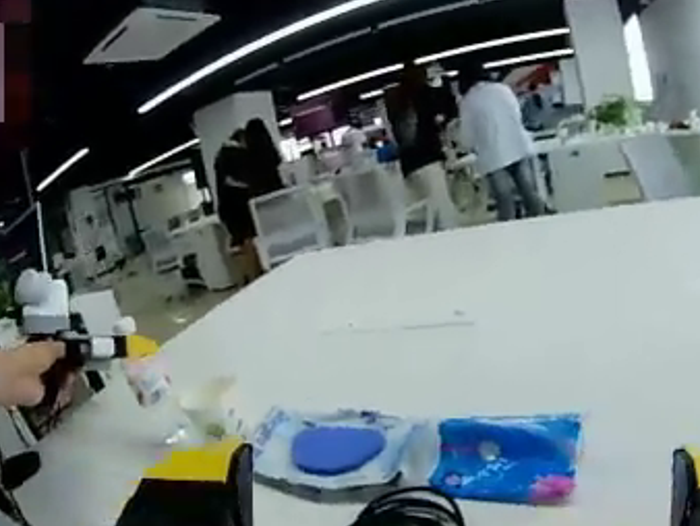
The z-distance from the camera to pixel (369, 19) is 491 cm.
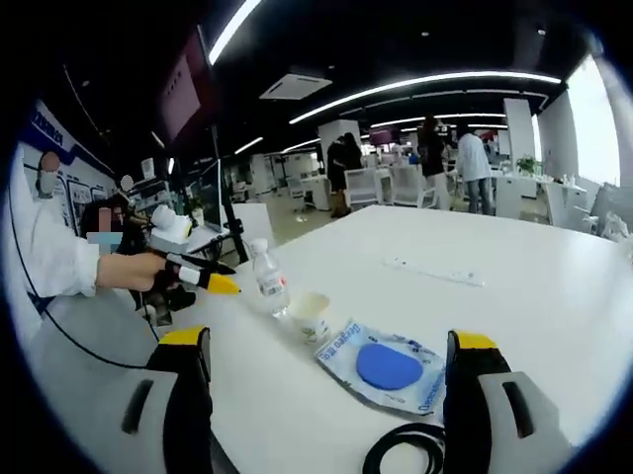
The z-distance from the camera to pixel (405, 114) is 460 cm.
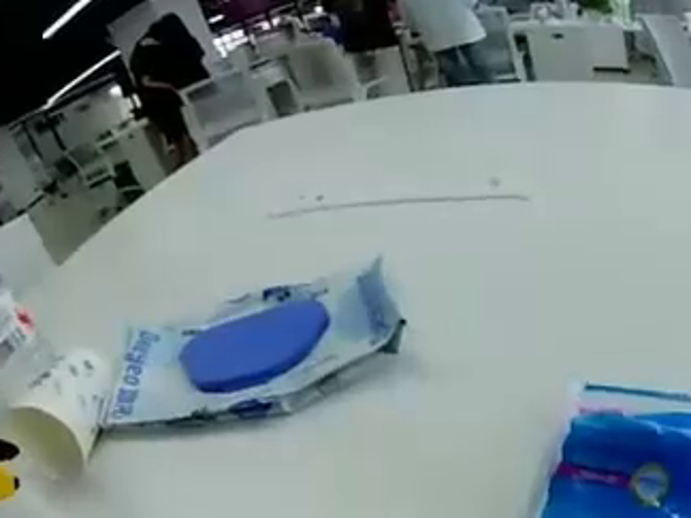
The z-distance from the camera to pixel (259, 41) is 326 cm.
